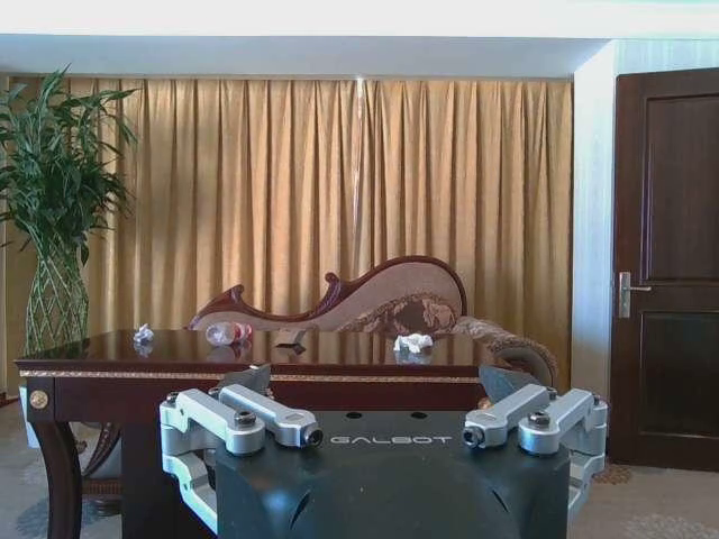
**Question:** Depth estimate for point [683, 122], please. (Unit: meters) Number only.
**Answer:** 2.223

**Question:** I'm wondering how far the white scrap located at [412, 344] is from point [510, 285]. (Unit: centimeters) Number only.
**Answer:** 228.8

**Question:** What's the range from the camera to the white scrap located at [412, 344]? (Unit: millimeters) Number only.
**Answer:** 1153

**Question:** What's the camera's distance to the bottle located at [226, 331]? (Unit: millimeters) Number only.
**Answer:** 1177

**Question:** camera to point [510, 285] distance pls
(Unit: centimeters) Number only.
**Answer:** 321.6

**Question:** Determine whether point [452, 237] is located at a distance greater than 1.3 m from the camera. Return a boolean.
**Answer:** True

